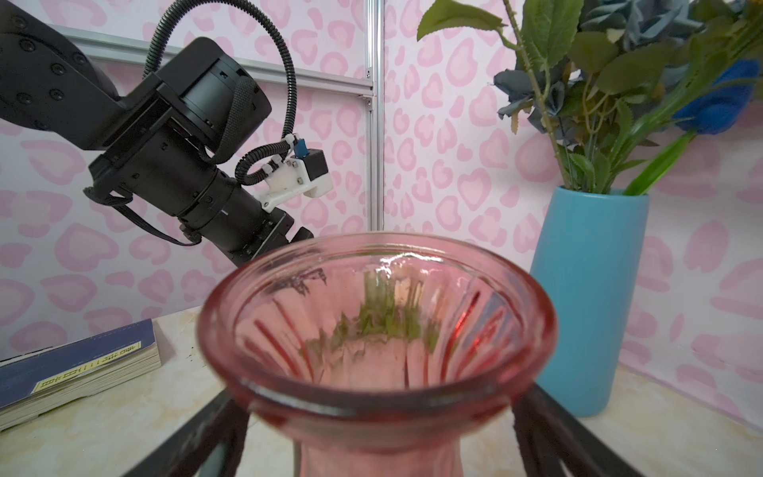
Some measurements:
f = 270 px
Operator: To push the stem at pixel (520, 40) toward the blue book at pixel (64, 370), should I put my hand on the left or right side of the stem at pixel (520, 40), as seen from the camera?
Robot: Right.
Operator: When laying out callouts, which side of the blue book at pixel (64, 370), left or right, is nearer the gripper?
Robot: Right.
Operator: Would pulling the stem at pixel (520, 40) to the right bring it closer to the centre of the photo?
Robot: No.
